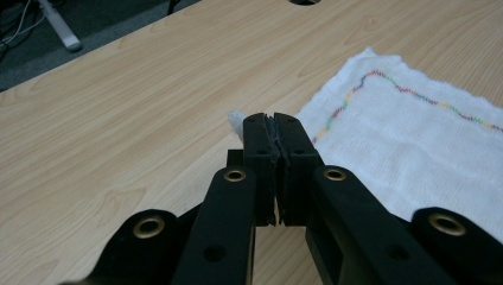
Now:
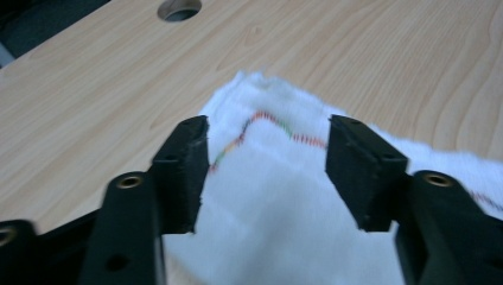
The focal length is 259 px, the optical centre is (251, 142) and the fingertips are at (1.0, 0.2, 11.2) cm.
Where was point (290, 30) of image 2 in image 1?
[400, 24]
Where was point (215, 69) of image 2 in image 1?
[343, 43]
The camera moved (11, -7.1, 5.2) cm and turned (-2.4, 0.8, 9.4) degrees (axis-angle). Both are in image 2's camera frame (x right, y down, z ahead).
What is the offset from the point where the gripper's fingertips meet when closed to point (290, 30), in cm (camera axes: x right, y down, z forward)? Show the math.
In image 1: (400, 24)
Lens distortion: small
Without the rotation = (400, 24) rotated by (2.4, -0.8, -9.4) degrees = (376, -11)
Parallax in x = 376 - 290 = 86 px
Pixels from centre = 376 - 251 = 125 px
Depth = (focal length * move right - pixels from centre * move ahead) / parallax = (259 * 11 - 125 * 5.2) / 86 = (2849 - 650) / 86 = 2199 / 86 = 25.6 cm
Right of the camera = (x - centre x) * depth / focal length = (290 - 251) * 25.6 / 259 = 3.9 cm
Down from the camera = (y - centre y) * depth / focal length = (30 - 142) * 25.6 / 259 = -11.1 cm
From the fingertips = (right, down, depth) - fingertips = (3.9, -11.1, 25.6) - (1.0, 0.2, 11.2) = (2.9, -11.3, 14.4) cm
Between the fingers? no
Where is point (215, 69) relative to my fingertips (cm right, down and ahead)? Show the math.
In image 1: (343, 43)
Lens distortion: small
Without the rotation = (343, 43) rotated by (2.4, -0.8, -9.4) degrees = (322, 17)
Parallax in x = 322 - 215 = 107 px
Pixels from centre = 322 - 251 = 71 px
Depth = (focal length * move right - pixels from centre * move ahead) / parallax = (259 * 11 - 71 * 5.2) / 107 = (2849 - 369.2) / 107 = 2479.8 / 107 = 23.2 cm
Right of the camera = (x - centre x) * depth / focal length = (215 - 251) * 23.2 / 259 = -3.2 cm
Down from the camera = (y - centre y) * depth / focal length = (69 - 142) * 23.2 / 259 = -6.5 cm
From the fingertips = (right, down, depth) - fingertips = (-3.2, -6.5, 23.2) - (1.0, 0.2, 11.2) = (-4.2, -6.7, 12.0) cm
Between the fingers? no
